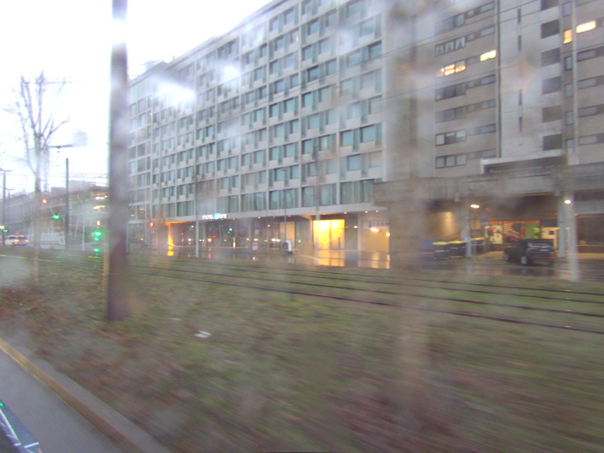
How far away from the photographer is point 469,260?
28.2 m

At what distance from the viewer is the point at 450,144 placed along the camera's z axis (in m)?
45.9

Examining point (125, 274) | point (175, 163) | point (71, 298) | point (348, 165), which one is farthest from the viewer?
point (175, 163)

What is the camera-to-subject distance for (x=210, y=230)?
7681cm

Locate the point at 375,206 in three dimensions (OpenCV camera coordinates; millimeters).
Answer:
(6958, -1886, 35897)

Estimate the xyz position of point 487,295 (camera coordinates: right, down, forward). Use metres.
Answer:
(4.20, 1.53, 8.55)

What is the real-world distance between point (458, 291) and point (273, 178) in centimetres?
4153

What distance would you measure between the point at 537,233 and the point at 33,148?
1493 inches

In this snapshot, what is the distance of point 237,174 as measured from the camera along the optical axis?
178 ft

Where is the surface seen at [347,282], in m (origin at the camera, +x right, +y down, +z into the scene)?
(1.38, 1.65, 11.30)

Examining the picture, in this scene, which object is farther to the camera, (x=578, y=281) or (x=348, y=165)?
(x=348, y=165)

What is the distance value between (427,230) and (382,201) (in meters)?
12.3

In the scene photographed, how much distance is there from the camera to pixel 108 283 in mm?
11452

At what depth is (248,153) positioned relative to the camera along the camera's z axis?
5256 cm

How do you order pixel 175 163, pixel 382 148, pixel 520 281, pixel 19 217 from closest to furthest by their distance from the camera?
pixel 520 281
pixel 382 148
pixel 19 217
pixel 175 163

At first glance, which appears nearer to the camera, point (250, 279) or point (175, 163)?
point (250, 279)

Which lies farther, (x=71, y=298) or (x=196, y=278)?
(x=196, y=278)

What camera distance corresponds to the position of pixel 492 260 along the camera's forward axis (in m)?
28.1

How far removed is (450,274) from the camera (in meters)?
13.9

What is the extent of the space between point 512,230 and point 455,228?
15860 millimetres

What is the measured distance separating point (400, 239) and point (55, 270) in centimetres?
3173

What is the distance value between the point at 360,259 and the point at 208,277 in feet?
104

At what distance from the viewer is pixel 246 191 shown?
5279cm
